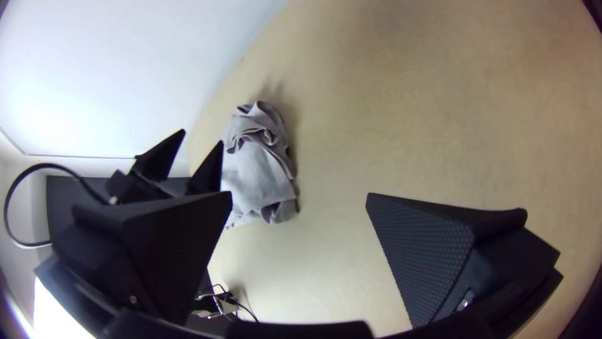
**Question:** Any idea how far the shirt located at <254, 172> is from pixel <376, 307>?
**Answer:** Around 291 mm

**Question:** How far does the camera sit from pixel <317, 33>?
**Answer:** Around 303 mm

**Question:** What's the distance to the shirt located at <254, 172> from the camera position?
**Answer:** Around 366 mm

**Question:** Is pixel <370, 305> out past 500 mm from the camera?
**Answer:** No

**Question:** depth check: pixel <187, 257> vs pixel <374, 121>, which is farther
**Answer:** Pixel <374, 121>

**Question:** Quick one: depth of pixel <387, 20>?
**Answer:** Around 214 mm

